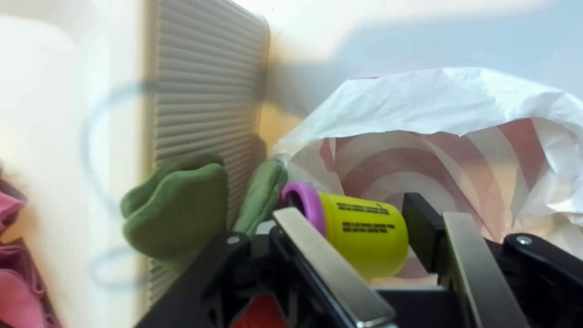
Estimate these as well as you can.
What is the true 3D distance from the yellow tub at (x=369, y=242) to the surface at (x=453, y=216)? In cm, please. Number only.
4
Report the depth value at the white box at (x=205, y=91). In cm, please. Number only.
22
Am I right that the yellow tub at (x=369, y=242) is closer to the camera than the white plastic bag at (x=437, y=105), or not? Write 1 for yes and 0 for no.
1
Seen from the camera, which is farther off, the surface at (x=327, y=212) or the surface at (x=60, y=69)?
surface at (x=60, y=69)
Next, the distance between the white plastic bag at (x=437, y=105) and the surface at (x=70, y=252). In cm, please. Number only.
26
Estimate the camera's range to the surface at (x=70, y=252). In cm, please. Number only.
21
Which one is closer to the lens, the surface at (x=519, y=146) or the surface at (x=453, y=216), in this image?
surface at (x=453, y=216)
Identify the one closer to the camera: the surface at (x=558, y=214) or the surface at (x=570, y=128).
surface at (x=570, y=128)
